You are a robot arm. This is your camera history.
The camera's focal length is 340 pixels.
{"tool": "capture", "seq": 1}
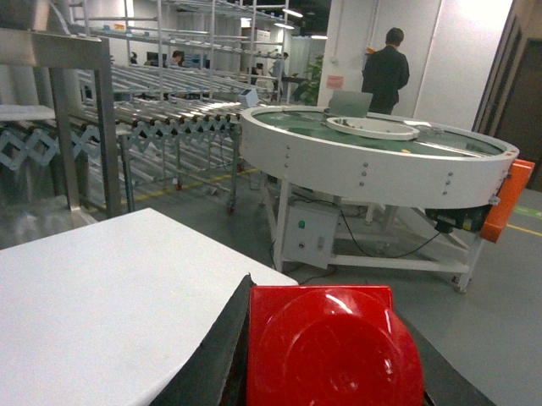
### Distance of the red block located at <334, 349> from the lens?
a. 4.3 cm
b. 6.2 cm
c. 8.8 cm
b.

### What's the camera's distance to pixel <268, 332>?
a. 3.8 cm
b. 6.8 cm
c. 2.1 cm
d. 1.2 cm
b.

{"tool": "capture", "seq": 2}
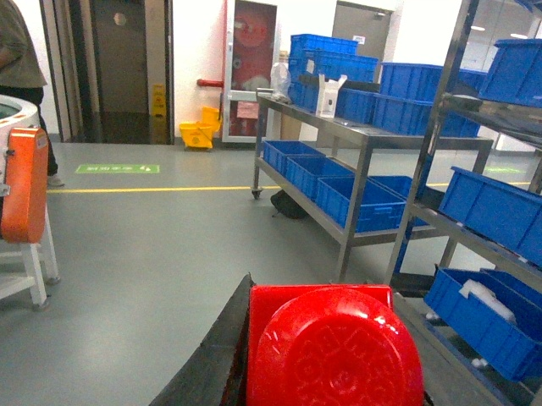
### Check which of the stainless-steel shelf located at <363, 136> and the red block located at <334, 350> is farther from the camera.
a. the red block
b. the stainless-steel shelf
b.

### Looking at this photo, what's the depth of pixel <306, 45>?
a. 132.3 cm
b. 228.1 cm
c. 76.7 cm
b.

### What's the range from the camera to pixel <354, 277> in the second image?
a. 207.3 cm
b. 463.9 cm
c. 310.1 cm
a.

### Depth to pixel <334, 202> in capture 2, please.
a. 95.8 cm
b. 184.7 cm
b.

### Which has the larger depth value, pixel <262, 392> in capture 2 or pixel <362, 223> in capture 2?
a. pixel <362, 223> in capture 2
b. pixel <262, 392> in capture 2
a.

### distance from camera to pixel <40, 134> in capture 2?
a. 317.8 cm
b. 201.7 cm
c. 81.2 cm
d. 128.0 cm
d.

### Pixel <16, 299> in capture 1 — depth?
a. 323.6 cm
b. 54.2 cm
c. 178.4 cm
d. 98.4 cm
b.

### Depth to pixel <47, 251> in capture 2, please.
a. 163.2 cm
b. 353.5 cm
a.

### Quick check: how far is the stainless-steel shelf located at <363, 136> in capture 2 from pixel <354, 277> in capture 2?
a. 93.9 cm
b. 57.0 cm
a.

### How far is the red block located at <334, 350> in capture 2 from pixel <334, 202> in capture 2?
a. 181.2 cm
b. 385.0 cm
a.

